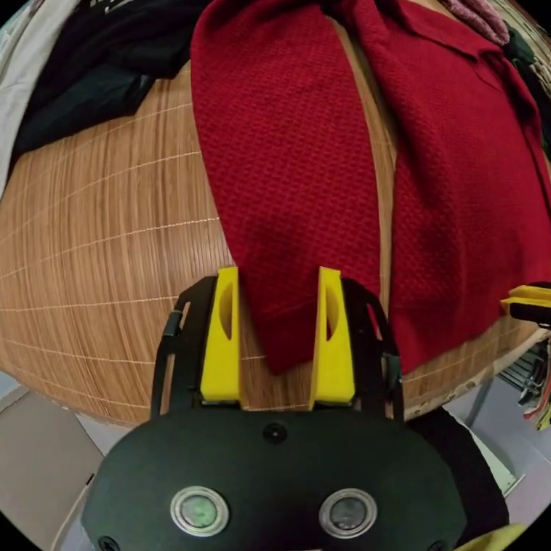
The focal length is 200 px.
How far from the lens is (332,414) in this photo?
2.00 inches

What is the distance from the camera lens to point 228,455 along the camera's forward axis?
0.134 feet

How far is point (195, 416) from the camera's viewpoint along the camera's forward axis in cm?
4.9

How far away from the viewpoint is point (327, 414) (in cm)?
5.1

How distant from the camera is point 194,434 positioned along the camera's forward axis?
4.4 cm

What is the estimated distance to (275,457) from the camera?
0.04 meters

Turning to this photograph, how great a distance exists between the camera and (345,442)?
0.04 meters

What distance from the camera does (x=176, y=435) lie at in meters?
0.04

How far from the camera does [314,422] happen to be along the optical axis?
49 mm
